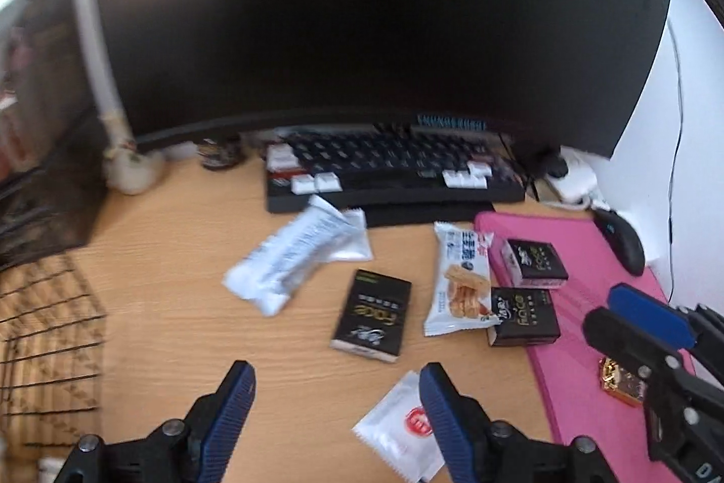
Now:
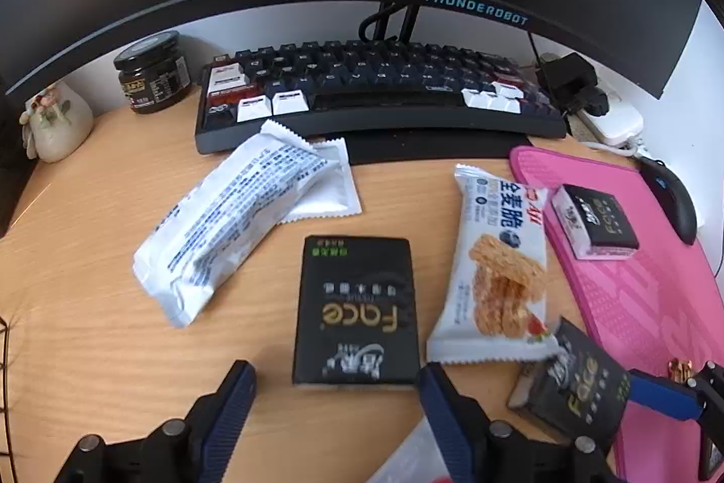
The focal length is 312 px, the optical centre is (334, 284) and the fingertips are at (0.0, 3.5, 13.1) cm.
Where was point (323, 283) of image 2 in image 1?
[359, 294]
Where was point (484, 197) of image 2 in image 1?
[452, 243]
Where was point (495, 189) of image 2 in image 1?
[459, 237]
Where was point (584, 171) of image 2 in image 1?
[534, 227]
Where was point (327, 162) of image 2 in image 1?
[355, 228]
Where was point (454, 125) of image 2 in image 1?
[437, 200]
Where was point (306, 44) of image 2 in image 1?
[337, 134]
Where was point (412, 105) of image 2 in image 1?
[409, 187]
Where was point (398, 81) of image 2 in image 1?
[400, 168]
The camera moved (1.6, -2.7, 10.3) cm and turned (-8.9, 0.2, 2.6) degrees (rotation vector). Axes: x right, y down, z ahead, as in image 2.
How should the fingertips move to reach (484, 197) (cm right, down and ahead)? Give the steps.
In image 1: (452, 243)
Lens distortion: too large to triangulate
Estimated depth ≈ 14.4 cm
Right of the camera ≈ 7.8 cm
Down from the camera ≈ -4.5 cm
From the fingertips = (right, down, depth) − fingertips = (7.8, -4.5, 14.4) − (0.0, 3.5, 13.1) = (7.8, -8.0, 1.3) cm
If I closed now, would that point be between the fingertips? no
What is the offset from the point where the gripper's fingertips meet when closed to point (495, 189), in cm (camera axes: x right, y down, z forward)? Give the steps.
In image 1: (459, 237)
Lens distortion: too large to triangulate
Estimated depth ≈ 14.4 cm
Right of the camera ≈ 8.5 cm
Down from the camera ≈ -5.0 cm
From the fingertips = (right, down, depth) − fingertips = (8.5, -5.0, 14.4) − (0.0, 3.5, 13.1) = (8.5, -8.5, 1.3) cm
If I closed now, would that point be between the fingertips? no
